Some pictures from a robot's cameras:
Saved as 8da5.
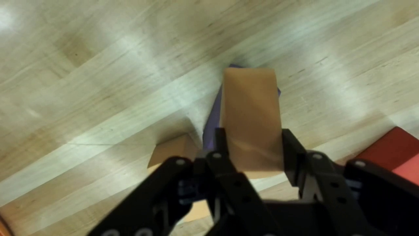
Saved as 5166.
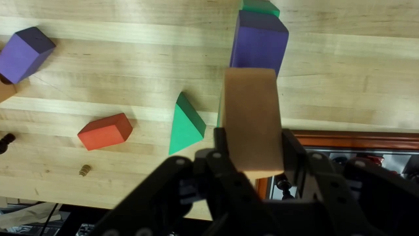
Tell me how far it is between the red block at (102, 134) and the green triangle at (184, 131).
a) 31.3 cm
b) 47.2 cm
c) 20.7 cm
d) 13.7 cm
d
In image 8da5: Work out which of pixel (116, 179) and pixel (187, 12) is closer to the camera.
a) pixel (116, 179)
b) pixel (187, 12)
b
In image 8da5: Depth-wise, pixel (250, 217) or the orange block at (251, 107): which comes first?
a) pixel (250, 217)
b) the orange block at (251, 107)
a
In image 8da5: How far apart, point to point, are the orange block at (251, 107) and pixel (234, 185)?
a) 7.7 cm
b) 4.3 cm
a
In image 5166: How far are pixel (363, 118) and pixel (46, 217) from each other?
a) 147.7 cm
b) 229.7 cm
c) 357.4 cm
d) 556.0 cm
b
